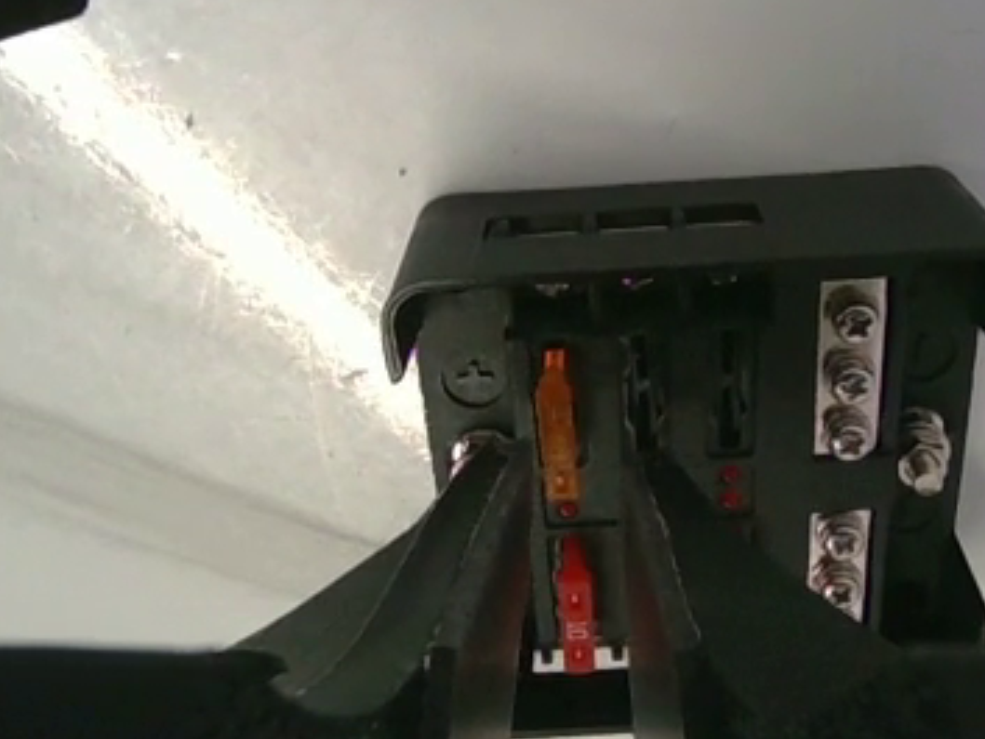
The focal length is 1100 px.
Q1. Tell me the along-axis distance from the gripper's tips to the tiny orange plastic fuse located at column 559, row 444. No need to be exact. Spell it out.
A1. seven millimetres

